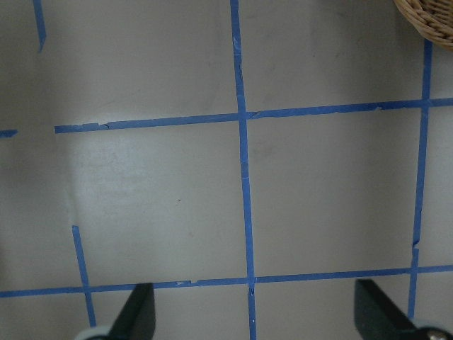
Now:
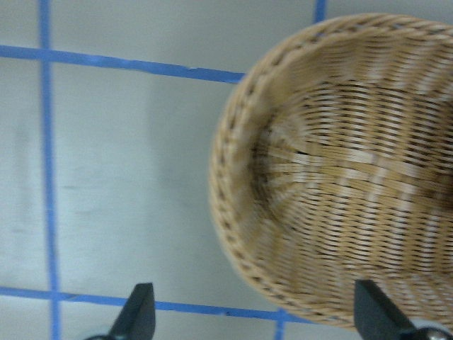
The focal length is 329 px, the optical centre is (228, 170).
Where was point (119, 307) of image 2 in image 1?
[294, 116]
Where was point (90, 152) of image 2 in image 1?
out of view
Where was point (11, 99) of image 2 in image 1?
out of view
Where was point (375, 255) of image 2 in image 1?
out of view
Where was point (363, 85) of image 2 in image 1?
out of view
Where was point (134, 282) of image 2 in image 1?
[304, 93]
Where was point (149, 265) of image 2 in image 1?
[316, 75]
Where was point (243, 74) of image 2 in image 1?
out of view
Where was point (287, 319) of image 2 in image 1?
[430, 106]
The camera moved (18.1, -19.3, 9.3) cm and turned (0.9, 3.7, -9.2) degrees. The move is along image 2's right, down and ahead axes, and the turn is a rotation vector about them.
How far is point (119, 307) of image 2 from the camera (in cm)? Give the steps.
Same point in image 1: (294, 116)
Lens distortion: small
With the camera's turn undone = (294, 116) rotated by (-0.9, -3.7, 9.2) degrees = (279, 131)
Shift in y = 131 - 307 = -176 px
Pixels from centre = 131 - 170 = -39 px
Depth = (focal length * move down - pixels from centre * move ahead) / shift = (329 * (-19.3) - (-39) * 9.3) / (-176) = (-6349.7 - (-362.7)) / (-176) = -5987 / (-176) = 34.0 cm
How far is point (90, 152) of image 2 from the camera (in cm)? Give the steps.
Same point in image 1: out of view, so can't triangulate
Depth: about 30.7 cm
